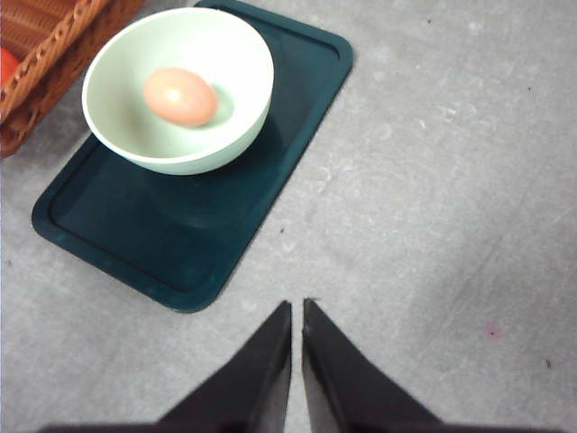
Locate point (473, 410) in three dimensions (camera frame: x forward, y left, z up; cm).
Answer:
(25.4, -11.0, -12.1)

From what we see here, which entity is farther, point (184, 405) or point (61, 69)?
point (61, 69)

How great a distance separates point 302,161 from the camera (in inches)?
12.88

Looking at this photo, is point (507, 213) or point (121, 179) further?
point (121, 179)

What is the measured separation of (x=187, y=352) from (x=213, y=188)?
0.122 m

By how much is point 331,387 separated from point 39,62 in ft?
1.048

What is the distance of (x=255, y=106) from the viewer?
0.305 meters

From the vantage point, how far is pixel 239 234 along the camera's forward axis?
0.985ft

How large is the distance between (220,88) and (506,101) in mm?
236

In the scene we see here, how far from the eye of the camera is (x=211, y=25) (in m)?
0.313

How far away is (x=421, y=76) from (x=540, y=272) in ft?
0.604

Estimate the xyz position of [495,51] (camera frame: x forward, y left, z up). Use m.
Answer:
(0.358, -0.174, 0.143)

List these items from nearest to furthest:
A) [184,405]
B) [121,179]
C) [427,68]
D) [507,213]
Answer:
[184,405]
[507,213]
[121,179]
[427,68]

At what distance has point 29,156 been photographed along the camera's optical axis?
0.341 m

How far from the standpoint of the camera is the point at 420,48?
0.363m

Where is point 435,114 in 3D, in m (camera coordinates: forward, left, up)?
(0.337, -0.115, 0.083)

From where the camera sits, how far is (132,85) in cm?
32.3

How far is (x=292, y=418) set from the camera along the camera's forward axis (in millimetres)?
257

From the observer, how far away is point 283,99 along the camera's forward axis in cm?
34.7

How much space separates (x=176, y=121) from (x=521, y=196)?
266 mm

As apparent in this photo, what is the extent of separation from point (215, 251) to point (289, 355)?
20.2 centimetres

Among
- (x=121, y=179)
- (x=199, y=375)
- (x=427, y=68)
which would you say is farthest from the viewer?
(x=427, y=68)

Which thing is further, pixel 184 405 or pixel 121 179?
pixel 121 179
